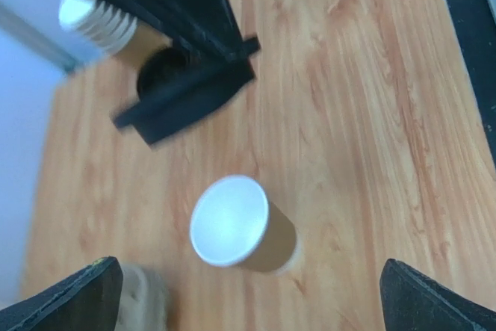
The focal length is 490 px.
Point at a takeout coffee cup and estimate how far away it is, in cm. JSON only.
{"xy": [241, 223], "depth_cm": 52.2}
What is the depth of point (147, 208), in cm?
67.1
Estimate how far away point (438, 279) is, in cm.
42.9
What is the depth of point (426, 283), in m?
0.12
